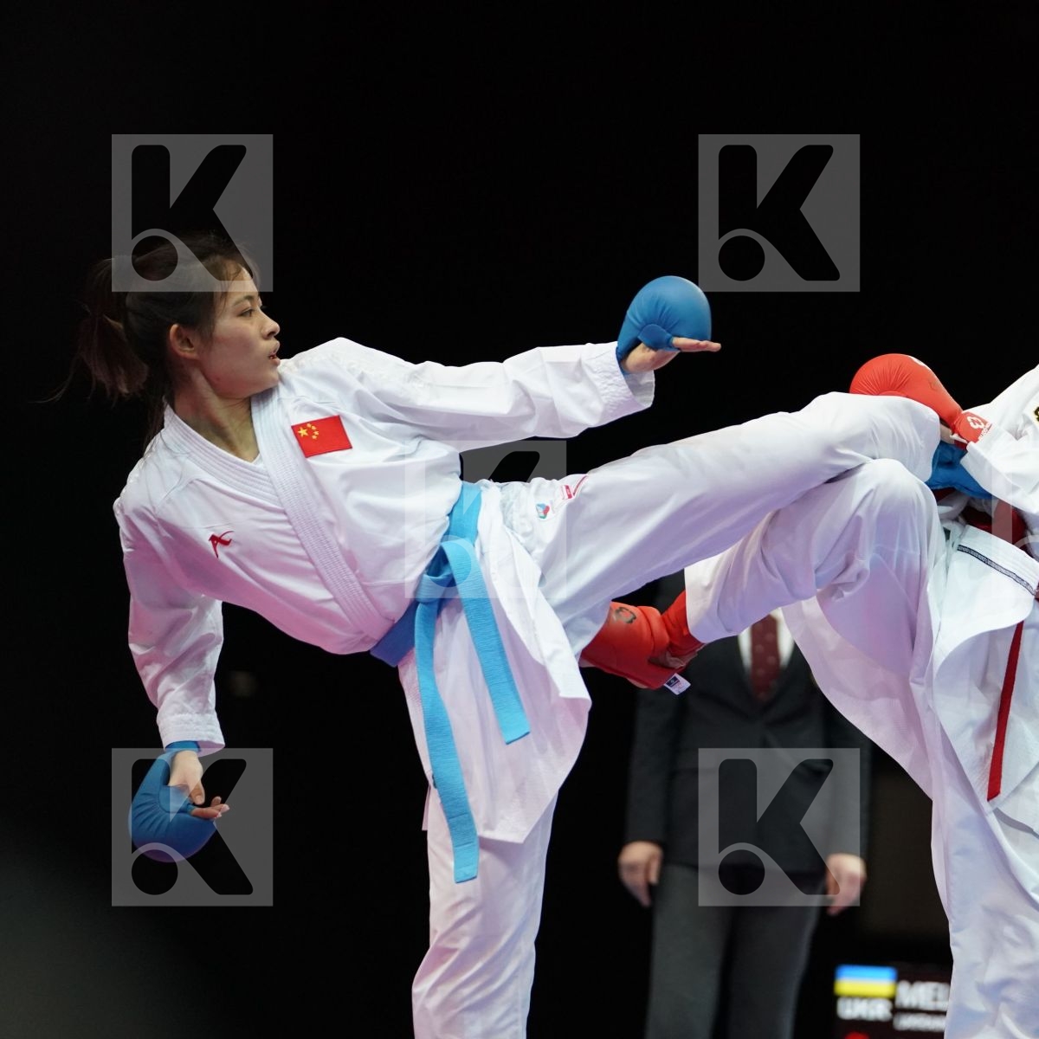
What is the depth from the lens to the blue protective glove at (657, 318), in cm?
930.0
